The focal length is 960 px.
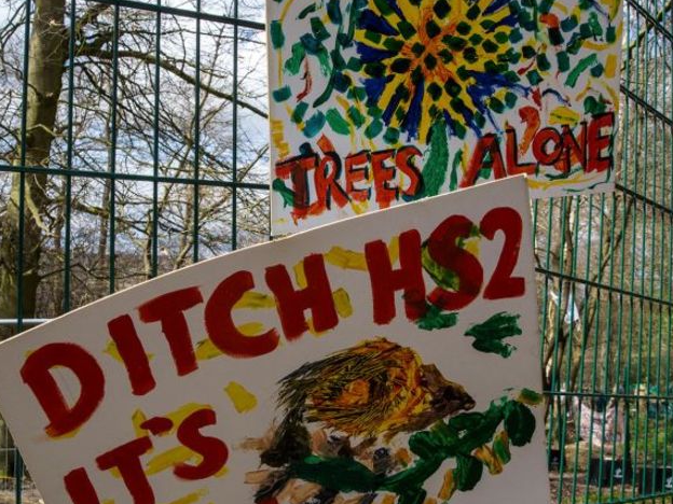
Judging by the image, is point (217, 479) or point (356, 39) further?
point (356, 39)

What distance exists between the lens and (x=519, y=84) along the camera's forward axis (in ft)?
8.21

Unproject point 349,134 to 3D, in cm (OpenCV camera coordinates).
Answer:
(3, -28, 228)

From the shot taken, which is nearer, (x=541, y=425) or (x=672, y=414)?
(x=541, y=425)

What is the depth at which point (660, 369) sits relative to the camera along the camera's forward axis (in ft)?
12.2

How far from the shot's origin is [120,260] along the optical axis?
240 inches

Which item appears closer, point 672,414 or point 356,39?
point 356,39

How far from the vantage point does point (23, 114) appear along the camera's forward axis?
2.78 m

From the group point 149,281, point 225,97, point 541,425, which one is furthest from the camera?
point 225,97

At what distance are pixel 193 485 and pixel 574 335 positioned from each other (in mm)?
1913

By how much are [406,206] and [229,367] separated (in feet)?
1.58

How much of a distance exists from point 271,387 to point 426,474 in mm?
419

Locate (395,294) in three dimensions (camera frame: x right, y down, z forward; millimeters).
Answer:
(116, 85, 1945)

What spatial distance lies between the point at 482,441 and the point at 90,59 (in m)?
4.22

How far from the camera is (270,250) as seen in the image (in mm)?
1799

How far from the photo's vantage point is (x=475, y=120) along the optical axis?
2.44 m

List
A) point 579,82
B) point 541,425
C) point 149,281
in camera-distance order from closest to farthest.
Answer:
point 149,281
point 541,425
point 579,82

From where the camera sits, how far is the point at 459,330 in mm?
2029

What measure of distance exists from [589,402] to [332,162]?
1587 mm

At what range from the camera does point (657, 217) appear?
3670 mm

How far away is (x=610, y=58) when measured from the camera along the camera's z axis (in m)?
2.65

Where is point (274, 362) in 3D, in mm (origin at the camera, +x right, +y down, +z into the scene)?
(-119, 211, 1833)

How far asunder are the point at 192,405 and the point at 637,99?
7.56ft
